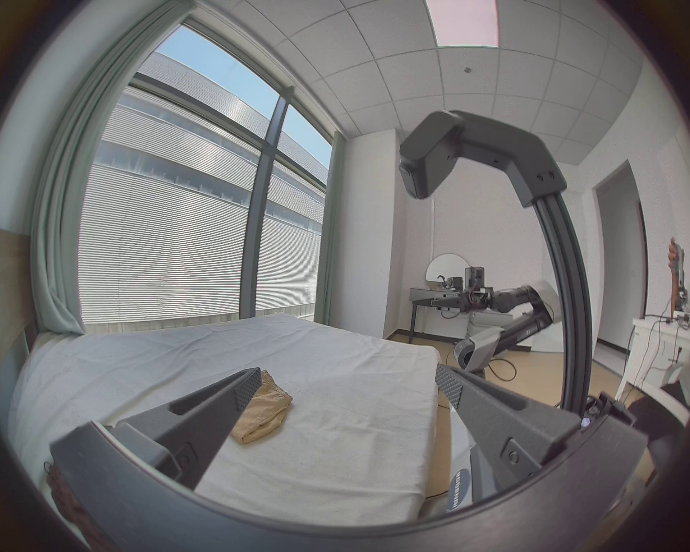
what is distance of the spot at (261, 202) to the camera
1.53 metres
Say the depth of the spot at (494, 242).
2.26 metres
how far the spot at (383, 233) from the spot at (495, 173)
2.21 metres
Can you tell me which is farther away, the spot at (370, 116) or the spot at (255, 215)?
the spot at (370, 116)
Measure how far the spot at (261, 202) and the spot at (358, 196) are from each other.
1.32 metres
Tell me how far into the scene the spot at (495, 173) sits, measured from the camera.
2.23 metres
distance from camera to the spot at (358, 196)?
2.39 metres
